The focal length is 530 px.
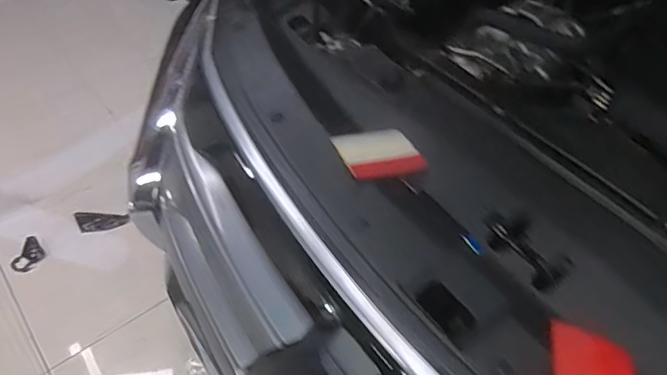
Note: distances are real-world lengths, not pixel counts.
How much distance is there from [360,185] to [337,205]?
0.036m

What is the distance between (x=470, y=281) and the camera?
0.550 m

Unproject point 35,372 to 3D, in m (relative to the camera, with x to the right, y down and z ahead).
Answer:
(-0.867, 0.539, 1.535)

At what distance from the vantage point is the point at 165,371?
1.535m

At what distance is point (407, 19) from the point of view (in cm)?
93.9

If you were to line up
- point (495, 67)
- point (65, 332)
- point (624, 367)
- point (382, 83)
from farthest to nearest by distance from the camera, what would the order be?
point (65, 332) > point (495, 67) > point (382, 83) > point (624, 367)

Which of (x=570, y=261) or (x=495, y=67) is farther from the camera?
(x=495, y=67)

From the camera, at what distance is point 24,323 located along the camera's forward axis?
5.367ft

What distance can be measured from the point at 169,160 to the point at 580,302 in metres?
0.635

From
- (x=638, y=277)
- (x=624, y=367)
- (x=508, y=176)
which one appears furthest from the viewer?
(x=508, y=176)

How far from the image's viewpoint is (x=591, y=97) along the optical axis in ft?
2.497

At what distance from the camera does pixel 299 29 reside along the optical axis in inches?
32.37

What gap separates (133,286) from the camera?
170.1cm

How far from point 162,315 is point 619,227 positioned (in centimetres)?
137.3

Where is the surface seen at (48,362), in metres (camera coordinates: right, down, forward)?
(-0.835, 0.515, 1.547)

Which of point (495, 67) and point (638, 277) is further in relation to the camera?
point (495, 67)

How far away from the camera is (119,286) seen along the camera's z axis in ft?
5.597

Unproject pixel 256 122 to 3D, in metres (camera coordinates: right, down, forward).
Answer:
(-0.097, -0.082, 0.664)

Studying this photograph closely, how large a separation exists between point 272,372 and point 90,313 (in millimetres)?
1290

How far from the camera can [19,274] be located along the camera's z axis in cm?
173.3

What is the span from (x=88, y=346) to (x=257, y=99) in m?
1.257

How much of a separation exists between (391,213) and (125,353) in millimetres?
1267

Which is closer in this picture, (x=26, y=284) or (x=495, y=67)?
(x=495, y=67)
